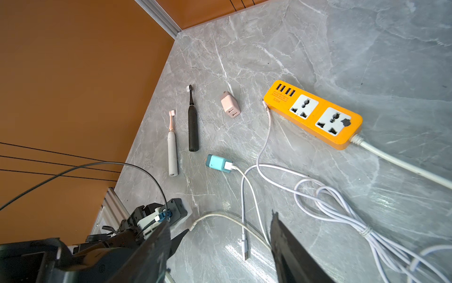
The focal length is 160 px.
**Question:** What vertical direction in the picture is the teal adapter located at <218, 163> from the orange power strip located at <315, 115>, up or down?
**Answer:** down

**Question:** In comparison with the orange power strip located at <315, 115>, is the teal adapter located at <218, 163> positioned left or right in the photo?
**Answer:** left

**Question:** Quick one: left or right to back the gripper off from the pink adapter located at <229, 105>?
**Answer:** left

